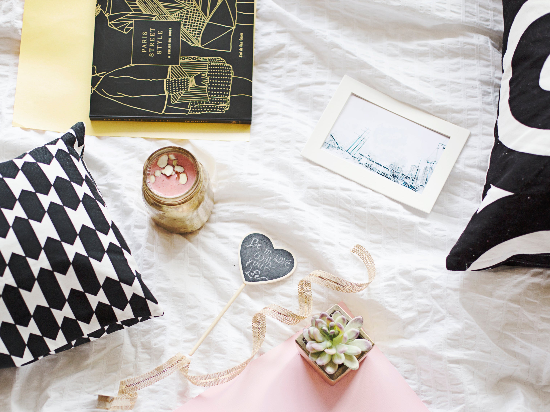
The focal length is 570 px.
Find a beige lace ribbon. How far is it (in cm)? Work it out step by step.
Position in the image: (257, 331)
Edges: (99, 409), (372, 264)
Apparent span = sqrt((372 - 99)**2 + (409 - 264)**2) = 309 px
True span ~ 39.8 cm
Distance from the camera = focal length * true span / apparent span = 570 * 39.8 / 309 = 73.4 cm
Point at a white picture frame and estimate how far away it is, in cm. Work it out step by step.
Position in the image: (370, 175)
Edges: (318, 120), (450, 171)
Apparent span = sqrt((450 - 318)**2 + (171 - 120)**2) = 142 px
True span ~ 20.3 cm
Distance from the camera = focal length * true span / apparent span = 570 * 20.3 / 142 = 81.5 cm
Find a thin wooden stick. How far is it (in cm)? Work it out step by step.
Position in the image: (217, 319)
Edges: (189, 354), (245, 283)
Apparent span = sqrt((245 - 189)**2 + (354 - 283)**2) = 90 px
True span ~ 12.2 cm
Distance from the camera = focal length * true span / apparent span = 570 * 12.2 / 90 = 77.3 cm
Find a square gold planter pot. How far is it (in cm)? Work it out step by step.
Position in the image: (341, 366)
Edges: (316, 372), (351, 317)
Apparent span = sqrt((351 - 316)**2 + (372 - 317)**2) = 65 px
True span ~ 8.2 cm
Distance from the camera = focal length * true span / apparent span = 570 * 8.2 / 65 = 71.9 cm
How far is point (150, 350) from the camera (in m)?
0.754
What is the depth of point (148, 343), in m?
0.755
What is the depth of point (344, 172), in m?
0.814
